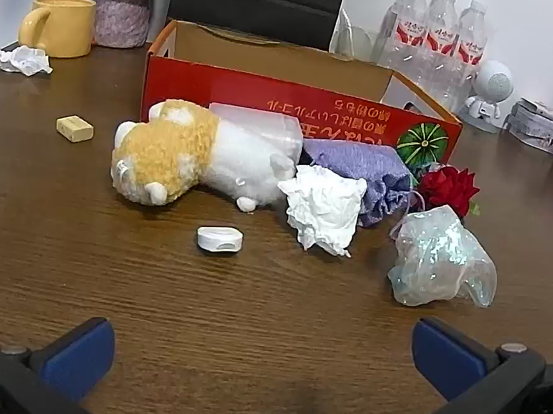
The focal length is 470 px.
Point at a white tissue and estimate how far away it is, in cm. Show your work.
Pixel: (324, 202)
Endpoints: (288, 201), (357, 218)
Span in the image = √((357 − 288)² + (218 − 201)²) = 71 px
Physical span ≈ 5.0 cm
Depth = focal length × physical span / span in the image = 470 × 5.0 / 71 = 33.1 cm
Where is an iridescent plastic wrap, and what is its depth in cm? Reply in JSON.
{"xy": [442, 262], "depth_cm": 26.9}
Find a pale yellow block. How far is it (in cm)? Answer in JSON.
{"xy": [73, 129], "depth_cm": 37.6}
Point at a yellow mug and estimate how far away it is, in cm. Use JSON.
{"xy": [59, 24], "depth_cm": 56.0}
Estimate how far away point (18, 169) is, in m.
0.32
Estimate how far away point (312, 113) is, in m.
0.45
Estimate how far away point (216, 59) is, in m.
0.63
